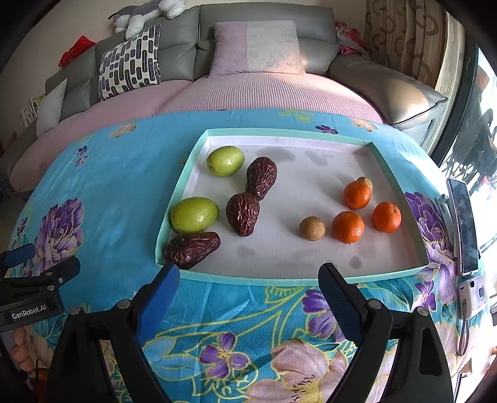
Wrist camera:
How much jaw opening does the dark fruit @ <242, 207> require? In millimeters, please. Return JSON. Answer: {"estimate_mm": 33}
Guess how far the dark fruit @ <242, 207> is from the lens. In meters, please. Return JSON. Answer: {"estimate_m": 0.188}
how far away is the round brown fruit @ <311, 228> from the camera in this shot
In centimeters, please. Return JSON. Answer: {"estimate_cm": 18.3}
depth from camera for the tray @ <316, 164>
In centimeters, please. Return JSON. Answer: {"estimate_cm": 27.1}
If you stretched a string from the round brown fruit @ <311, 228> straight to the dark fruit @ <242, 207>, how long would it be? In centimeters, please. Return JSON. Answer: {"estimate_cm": 7.2}
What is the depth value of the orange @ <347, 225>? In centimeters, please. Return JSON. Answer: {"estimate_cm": 17.3}
